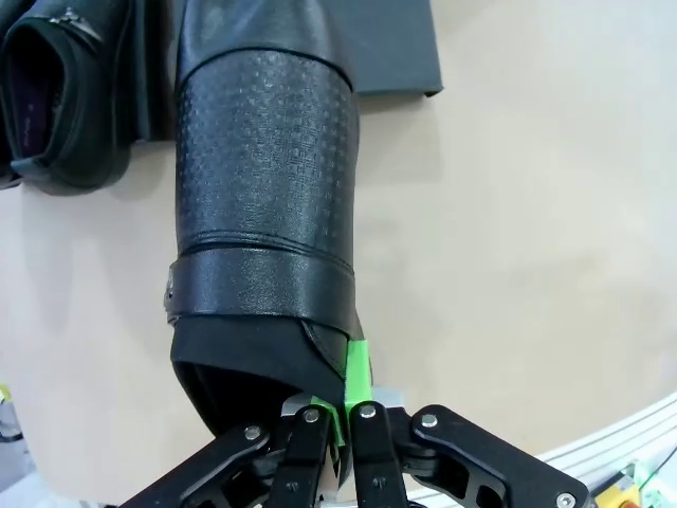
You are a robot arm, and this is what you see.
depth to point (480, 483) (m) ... 0.080
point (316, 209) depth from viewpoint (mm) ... 123
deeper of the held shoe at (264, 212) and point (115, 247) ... point (115, 247)
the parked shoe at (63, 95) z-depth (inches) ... 7.1
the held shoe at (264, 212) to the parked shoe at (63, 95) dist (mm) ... 183
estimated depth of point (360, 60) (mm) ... 270
